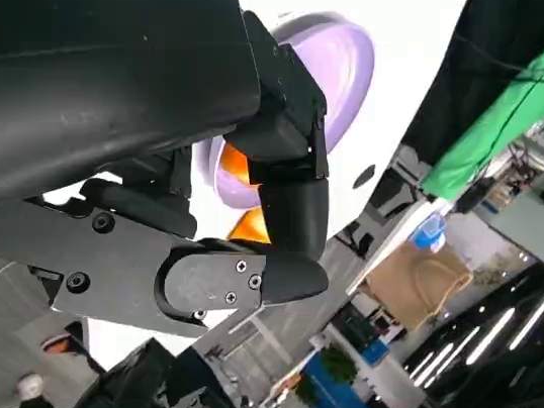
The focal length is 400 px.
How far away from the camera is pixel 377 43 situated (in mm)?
414

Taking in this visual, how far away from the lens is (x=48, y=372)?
1969 mm

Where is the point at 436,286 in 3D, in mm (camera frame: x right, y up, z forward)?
(523, -264, 1262)

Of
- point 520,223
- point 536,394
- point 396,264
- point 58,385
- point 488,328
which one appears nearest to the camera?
point 520,223

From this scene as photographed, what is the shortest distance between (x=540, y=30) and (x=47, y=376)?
239.2 centimetres

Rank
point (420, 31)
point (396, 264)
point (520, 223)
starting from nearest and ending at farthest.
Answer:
point (420, 31) → point (520, 223) → point (396, 264)

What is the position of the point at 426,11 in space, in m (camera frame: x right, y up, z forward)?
(0.167, 0.209, 0.438)

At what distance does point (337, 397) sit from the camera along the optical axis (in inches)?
230.48

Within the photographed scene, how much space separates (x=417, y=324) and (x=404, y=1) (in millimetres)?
1093

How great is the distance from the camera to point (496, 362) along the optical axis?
477.3 centimetres

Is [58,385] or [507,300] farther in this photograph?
[507,300]

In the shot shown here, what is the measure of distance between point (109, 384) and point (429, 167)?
0.807 m

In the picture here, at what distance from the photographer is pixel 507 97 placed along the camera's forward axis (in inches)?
28.10

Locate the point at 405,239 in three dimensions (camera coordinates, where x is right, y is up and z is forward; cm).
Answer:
(43.8, -11.9, 130.5)

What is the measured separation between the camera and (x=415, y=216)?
1.062 metres

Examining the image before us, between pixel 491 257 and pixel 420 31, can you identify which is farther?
pixel 491 257

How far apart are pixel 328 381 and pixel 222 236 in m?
6.129

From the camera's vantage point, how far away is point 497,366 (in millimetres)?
4755

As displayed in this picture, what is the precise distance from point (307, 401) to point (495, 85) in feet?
20.297

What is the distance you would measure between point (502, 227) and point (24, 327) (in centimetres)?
178.8

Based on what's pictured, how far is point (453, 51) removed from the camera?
71.8 centimetres

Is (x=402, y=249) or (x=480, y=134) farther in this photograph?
(x=402, y=249)

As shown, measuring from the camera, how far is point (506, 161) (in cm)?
144.7
